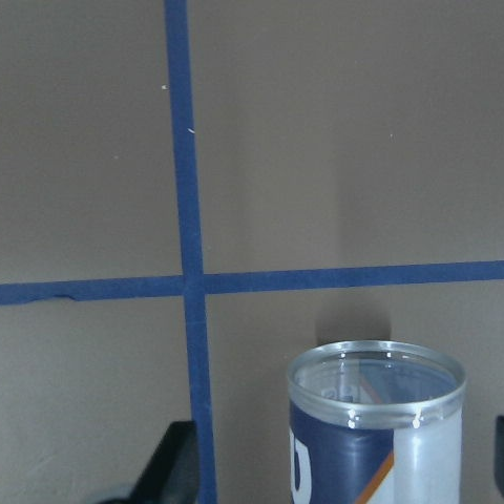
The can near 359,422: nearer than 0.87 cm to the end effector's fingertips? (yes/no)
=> No.
